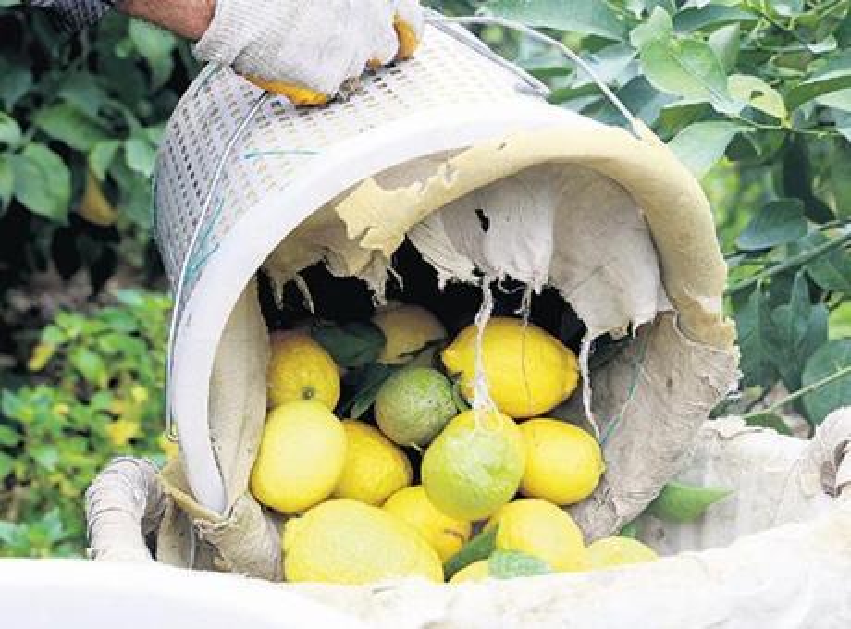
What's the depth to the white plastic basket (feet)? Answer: 4.8
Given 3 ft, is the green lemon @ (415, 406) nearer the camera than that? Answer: no
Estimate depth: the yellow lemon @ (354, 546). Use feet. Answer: 5.0
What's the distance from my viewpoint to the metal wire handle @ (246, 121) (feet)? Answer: 5.2
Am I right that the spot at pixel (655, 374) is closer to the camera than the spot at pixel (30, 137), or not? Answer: yes
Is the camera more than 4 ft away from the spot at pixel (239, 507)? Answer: yes
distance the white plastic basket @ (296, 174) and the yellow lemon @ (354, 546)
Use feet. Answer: 0.7
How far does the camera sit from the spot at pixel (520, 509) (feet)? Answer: 5.2
